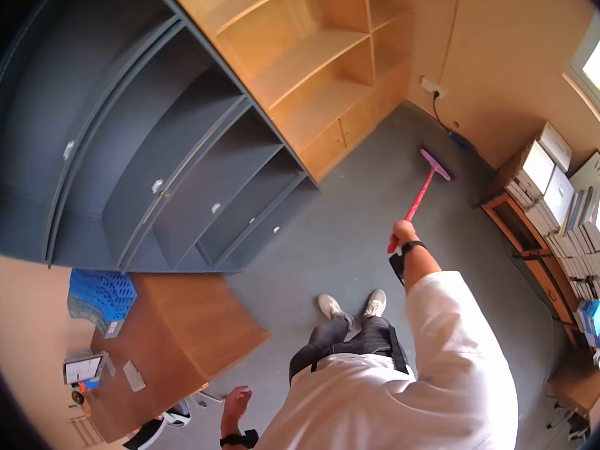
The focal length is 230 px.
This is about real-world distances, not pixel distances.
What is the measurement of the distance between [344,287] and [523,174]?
47.87 inches

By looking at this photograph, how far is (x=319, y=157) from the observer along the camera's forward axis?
131.0 centimetres

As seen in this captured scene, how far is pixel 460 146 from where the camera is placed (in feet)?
4.237

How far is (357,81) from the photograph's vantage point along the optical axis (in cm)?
104.9

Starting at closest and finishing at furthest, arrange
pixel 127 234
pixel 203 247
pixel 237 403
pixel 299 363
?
pixel 237 403 < pixel 299 363 < pixel 127 234 < pixel 203 247

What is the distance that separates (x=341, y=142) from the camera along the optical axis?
1.325m

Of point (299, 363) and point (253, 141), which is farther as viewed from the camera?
point (253, 141)

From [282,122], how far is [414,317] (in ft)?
3.484

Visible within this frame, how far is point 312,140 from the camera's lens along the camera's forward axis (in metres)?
1.150

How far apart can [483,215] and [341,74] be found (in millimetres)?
1254

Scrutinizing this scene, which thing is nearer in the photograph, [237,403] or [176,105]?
[237,403]

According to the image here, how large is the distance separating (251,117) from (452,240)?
4.109 ft

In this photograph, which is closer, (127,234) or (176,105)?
(176,105)

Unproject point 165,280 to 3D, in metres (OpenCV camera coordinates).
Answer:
(-0.712, 0.294, 1.038)

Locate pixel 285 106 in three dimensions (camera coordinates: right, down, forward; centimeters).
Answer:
(-8.5, -60.9, 107.2)

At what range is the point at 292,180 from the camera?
3.780ft

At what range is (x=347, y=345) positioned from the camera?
649 mm

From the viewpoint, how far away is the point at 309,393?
0.344 meters

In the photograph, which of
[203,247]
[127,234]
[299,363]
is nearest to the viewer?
[299,363]

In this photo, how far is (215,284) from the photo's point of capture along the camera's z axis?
1459 mm

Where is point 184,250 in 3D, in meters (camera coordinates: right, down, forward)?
(-0.546, 0.121, 0.981)

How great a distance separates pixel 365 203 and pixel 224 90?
1.086m

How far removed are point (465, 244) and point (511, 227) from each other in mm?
328
